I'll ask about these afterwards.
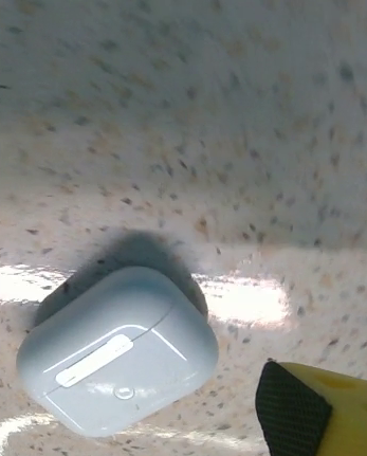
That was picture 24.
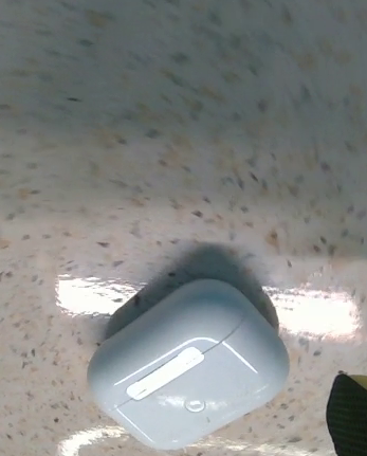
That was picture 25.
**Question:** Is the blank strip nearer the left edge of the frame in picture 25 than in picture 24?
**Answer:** no

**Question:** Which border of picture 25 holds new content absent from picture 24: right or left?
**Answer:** left

